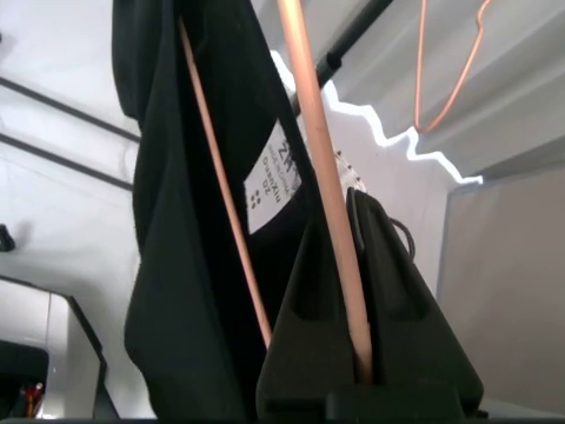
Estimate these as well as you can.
Okay, point (462,282) versus point (11,364): which one's closer to the camera? Format: JSON
=> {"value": "point (11,364)"}
Depth estimate for point (453,243), please. [inches] Format: JSON
=> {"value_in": 57.4}
Which is at a greater distance from the camera, point (104,87) or point (444,293)? Format: JSON
=> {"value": "point (444,293)"}
Say which is nearer to the lens: point (67,201) or point (545,147). Format: JSON
=> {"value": "point (67,201)"}
How much distance lies between point (67,201) and point (444,293), point to point in inches? Format: JSON
=> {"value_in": 50.2}
Roughly how far is point (11,364) from point (545,147) in the actual scene in inches? Format: JSON
=> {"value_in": 59.5}
